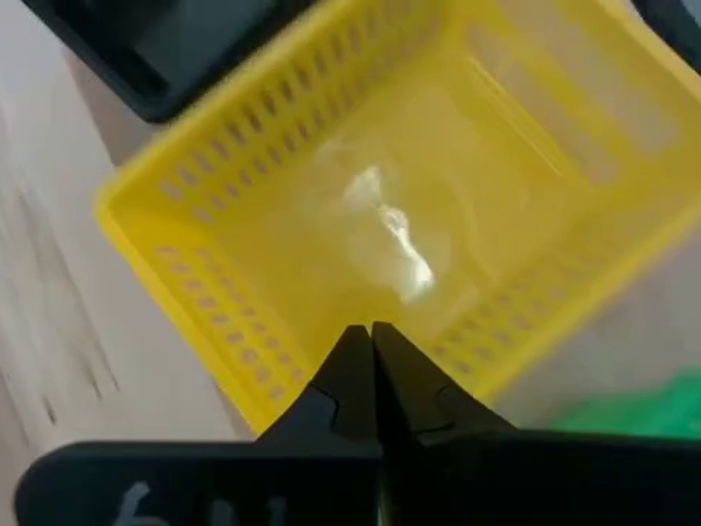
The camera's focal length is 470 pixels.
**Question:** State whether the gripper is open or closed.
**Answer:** The gripper is closed, with its fingertips together.

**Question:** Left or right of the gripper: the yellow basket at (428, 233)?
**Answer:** right

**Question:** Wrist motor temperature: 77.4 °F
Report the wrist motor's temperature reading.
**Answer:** 77.4 °F

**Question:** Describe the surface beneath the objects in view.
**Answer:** A pale, wood-look surface

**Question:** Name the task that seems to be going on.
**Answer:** Possibly moving an item to or from a container

